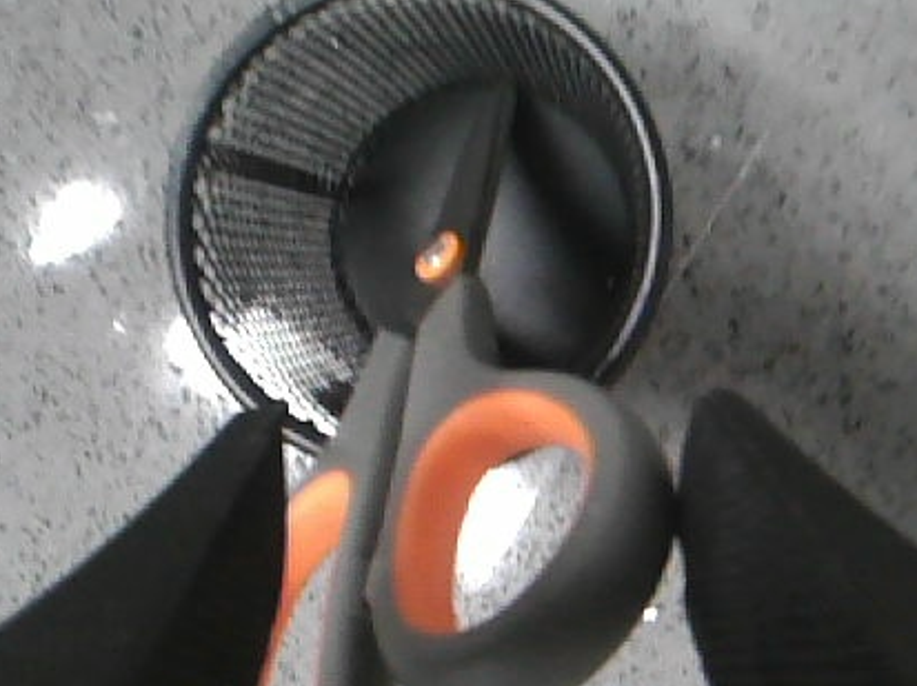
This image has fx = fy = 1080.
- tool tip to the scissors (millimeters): 26
